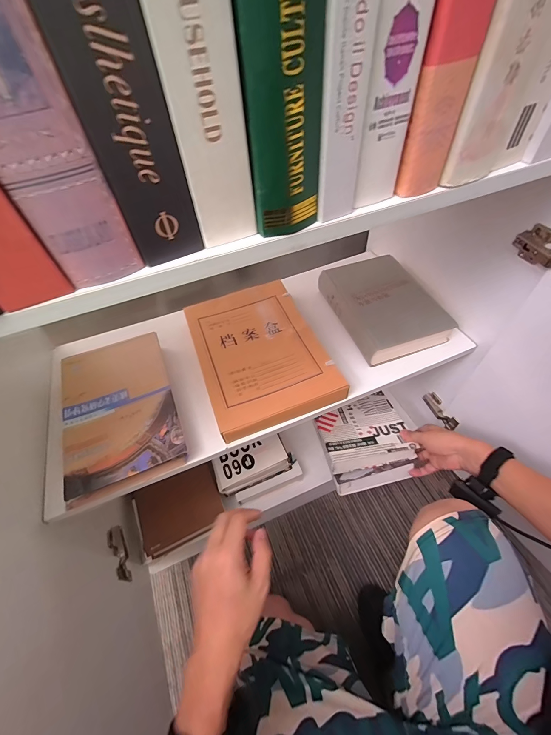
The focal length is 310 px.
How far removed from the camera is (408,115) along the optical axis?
0.719 feet

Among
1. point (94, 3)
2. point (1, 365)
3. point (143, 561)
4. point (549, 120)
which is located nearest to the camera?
point (94, 3)

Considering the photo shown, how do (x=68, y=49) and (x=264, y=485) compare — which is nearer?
(x=68, y=49)

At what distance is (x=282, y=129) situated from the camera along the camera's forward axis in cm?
18.6

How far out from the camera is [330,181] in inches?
8.83

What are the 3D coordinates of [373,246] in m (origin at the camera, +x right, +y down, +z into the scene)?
(0.244, -0.300, 0.771)

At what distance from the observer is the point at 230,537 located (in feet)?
1.21

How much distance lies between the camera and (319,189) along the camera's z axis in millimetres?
229

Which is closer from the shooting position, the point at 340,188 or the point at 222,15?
the point at 222,15

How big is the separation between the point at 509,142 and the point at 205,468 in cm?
73.0

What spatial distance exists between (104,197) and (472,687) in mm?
556

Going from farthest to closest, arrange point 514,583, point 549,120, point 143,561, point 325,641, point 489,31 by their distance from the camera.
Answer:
point 143,561 > point 325,641 > point 514,583 > point 549,120 > point 489,31

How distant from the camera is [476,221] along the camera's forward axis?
51.3 cm

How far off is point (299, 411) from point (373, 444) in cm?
22.7

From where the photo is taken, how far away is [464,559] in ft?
1.18

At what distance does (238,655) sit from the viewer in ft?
1.05

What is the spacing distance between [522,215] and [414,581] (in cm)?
51.8

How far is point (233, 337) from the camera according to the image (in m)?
0.60

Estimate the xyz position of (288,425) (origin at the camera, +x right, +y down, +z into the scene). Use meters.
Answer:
(0.021, 0.095, 0.514)

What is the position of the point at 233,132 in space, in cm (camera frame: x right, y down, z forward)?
(-2.5, -14.1, 18.7)

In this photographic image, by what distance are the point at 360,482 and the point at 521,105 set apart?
2.008 feet

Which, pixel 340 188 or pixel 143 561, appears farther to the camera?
pixel 143 561

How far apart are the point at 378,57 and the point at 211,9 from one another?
9.9 cm
